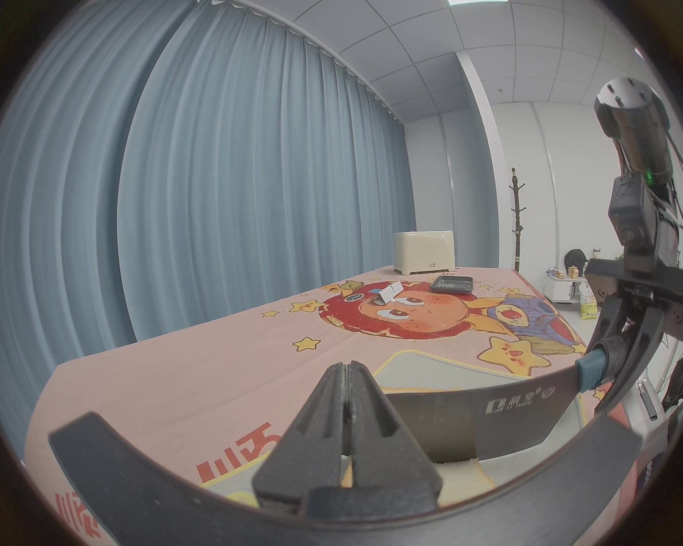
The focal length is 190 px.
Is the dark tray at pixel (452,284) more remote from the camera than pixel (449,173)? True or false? False
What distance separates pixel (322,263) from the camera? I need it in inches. 51.2 inches
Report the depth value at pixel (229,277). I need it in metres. 0.804 metres
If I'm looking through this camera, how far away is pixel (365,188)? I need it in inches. 66.1 inches
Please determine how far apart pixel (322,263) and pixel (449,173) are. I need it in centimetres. 242.8 centimetres
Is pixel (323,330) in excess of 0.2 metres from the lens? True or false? True
